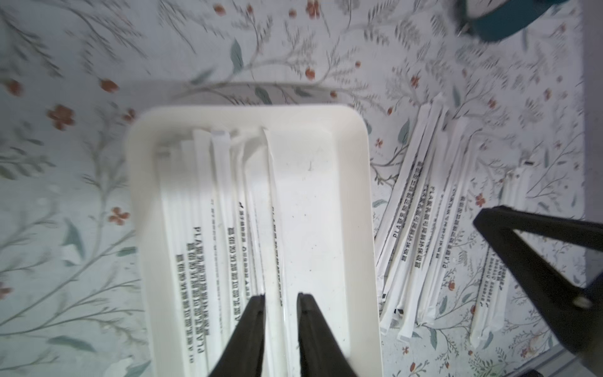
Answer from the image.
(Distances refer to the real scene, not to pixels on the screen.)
Q1. Can you measure point (413, 169) to point (58, 79)?
A1. Around 339 millimetres.

Q2. Can you measure point (176, 129) to point (306, 62)?
A2. Around 137 millimetres.

Q3. Can you measure point (309, 300) to point (347, 238)?
A3. Around 130 millimetres.

Q4. between point (262, 210) and point (413, 169) which is further from camera
A4. Point (413, 169).

Q5. closer one? point (58, 79) / point (309, 300)
A5. Point (309, 300).

Q6. Tell me the distance from the camera to point (176, 129).
A6. Around 171 millimetres.

